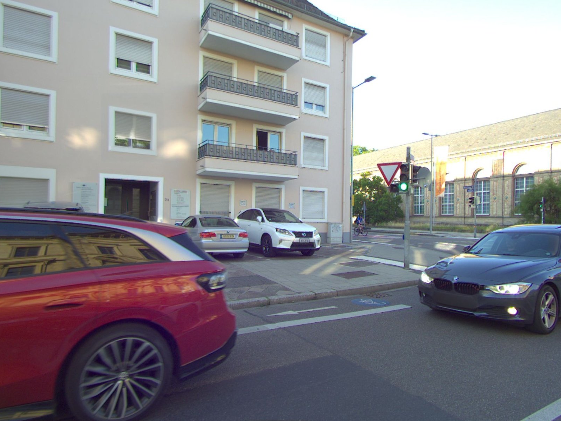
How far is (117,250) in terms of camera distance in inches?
104

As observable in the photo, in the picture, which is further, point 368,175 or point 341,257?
point 368,175

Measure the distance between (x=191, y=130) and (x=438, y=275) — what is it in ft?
39.0

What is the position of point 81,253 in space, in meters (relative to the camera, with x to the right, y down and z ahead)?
(-1.55, 0.32, 2.68)

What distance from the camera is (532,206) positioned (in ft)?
110

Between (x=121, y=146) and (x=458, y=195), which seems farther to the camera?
(x=458, y=195)

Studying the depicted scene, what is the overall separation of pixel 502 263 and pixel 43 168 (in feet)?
44.8

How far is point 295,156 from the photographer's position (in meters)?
17.4

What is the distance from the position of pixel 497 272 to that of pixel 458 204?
4635 centimetres

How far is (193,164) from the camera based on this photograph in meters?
14.8

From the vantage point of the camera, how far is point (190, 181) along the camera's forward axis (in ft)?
48.3

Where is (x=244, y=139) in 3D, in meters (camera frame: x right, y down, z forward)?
(-1.66, -3.14, 15.97)

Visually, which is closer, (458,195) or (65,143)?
(65,143)

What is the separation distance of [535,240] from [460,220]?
4252 centimetres

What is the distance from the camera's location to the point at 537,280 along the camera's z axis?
4.67 m

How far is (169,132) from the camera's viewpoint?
46.7 feet

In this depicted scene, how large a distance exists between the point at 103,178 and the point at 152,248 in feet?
43.8

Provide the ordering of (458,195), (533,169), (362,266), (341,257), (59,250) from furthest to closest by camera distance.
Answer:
(458,195)
(533,169)
(341,257)
(362,266)
(59,250)

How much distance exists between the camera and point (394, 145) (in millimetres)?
64770

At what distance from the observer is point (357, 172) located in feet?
213

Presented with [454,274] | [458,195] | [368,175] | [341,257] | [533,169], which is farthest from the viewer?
[368,175]

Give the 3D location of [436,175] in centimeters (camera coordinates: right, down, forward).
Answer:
(1965, -418, 4367)

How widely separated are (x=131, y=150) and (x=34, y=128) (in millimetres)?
3141
